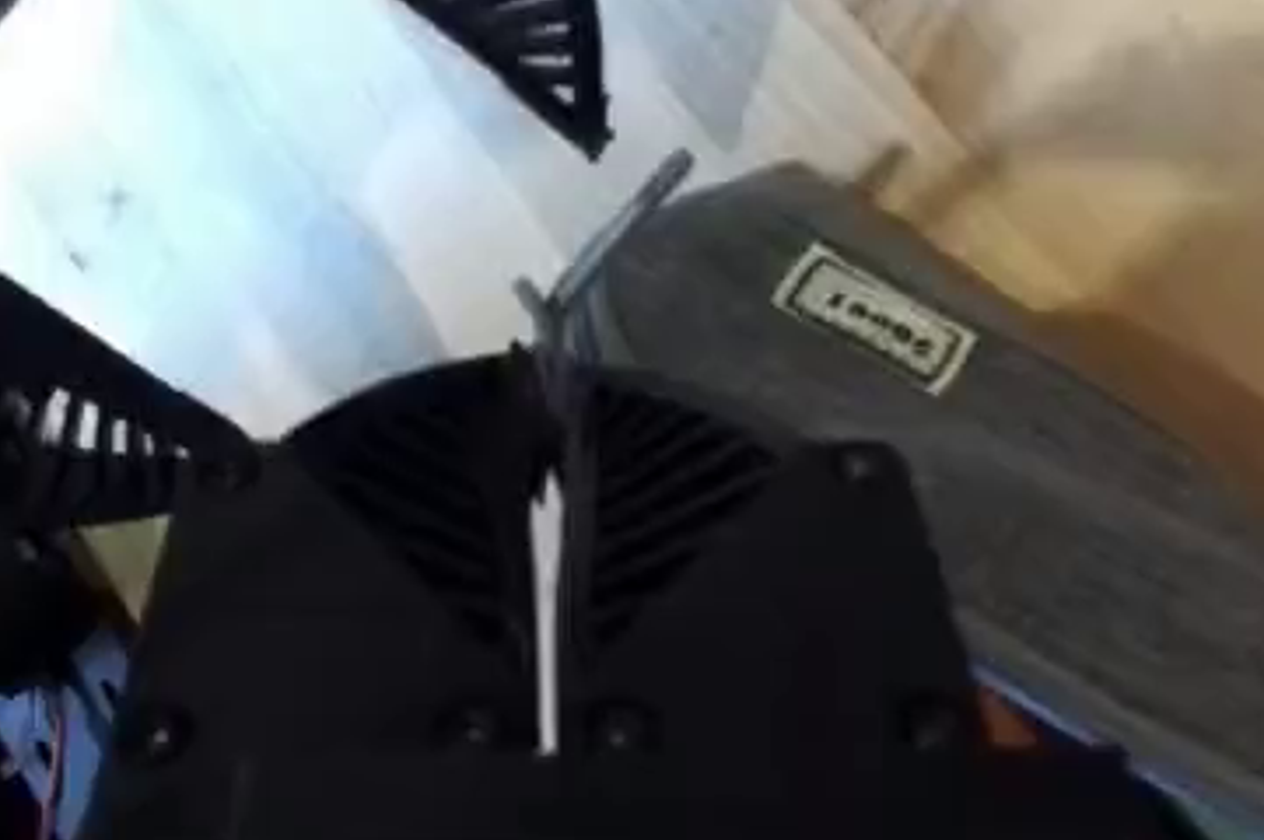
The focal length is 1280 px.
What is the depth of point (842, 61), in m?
0.295
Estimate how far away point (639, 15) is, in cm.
31.6
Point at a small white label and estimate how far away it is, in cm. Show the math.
Location: (824, 292)
Opposite edges: (789, 269), (960, 365)
Apparent span = sqrt((960 - 789)^2 + (365 - 269)^2) = 196 px
Real span: about 3.6 cm
Distance from the camera = focal length * real span / apparent span = 1280 * 3.6 / 196 = 23.5 cm
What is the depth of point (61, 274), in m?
0.413
